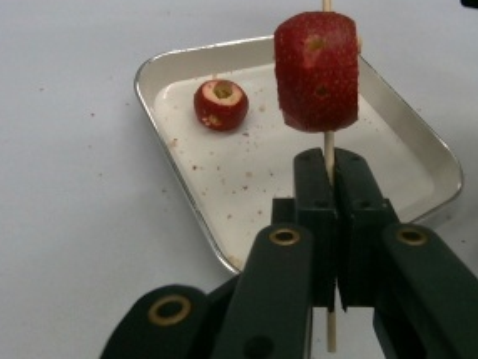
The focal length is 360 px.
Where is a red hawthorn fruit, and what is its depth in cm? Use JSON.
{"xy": [221, 104], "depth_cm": 19.0}
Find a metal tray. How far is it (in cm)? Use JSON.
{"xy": [231, 166], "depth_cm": 18.9}
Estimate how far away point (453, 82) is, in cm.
30.0
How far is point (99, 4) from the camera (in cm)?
25.1
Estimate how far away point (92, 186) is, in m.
0.167
